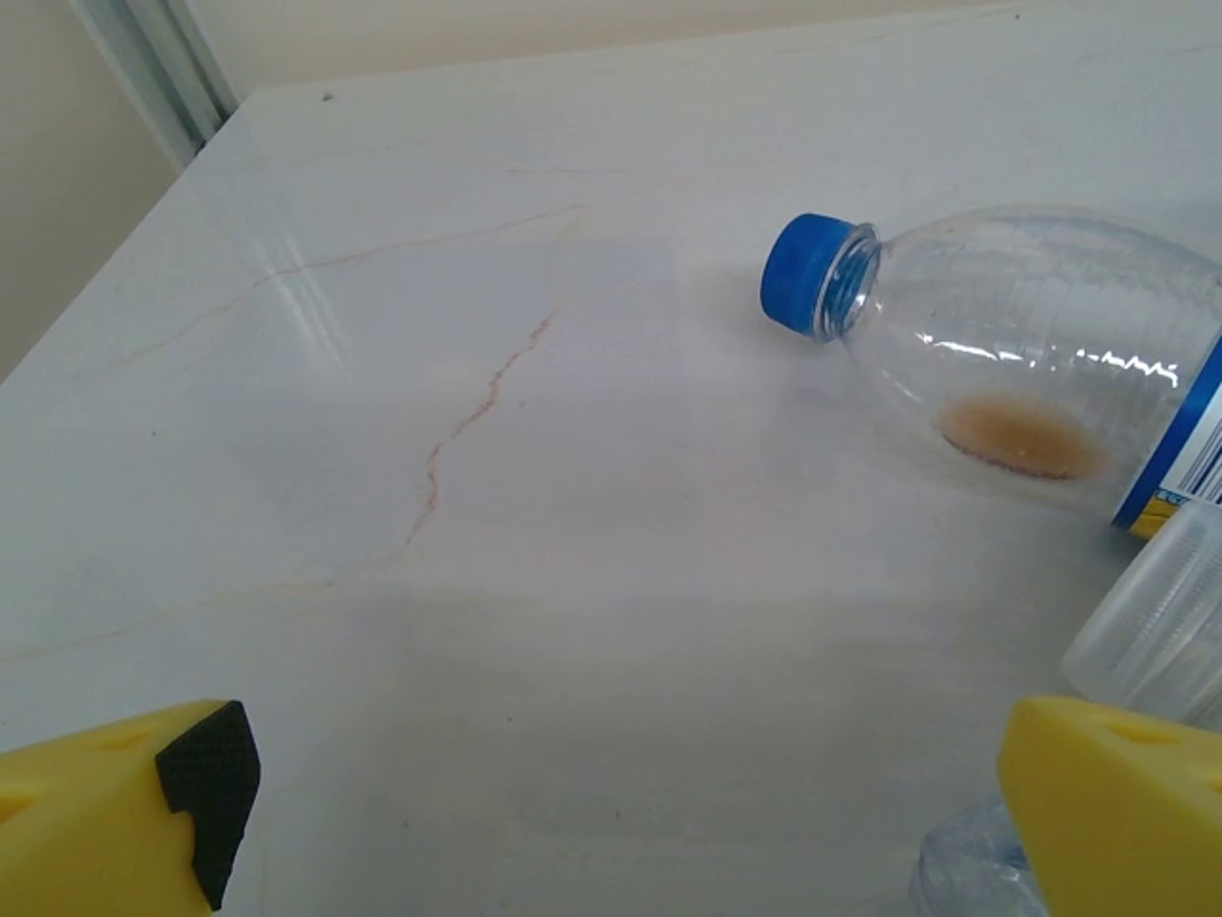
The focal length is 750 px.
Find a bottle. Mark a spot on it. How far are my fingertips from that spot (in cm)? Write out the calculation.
Where the fingertips would meet: pixel (624, 737), depth ≈ 9.4 cm
Bottle: pixel (1037, 342), depth ≈ 16.1 cm
Ahead = object depth - fingertip depth = 16.1 - 9.4 = 6.7 cm
Right of the fingertips ≈ 9.0 cm
Down from the fingertips ≈ -6.0 cm
Total distance = √(ahead² + right² + down²) = √(6.7² + 9.0² + (-6.0)²) = 12.7 cm
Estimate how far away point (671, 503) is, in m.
0.194
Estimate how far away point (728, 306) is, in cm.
24.1
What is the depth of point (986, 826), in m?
0.136
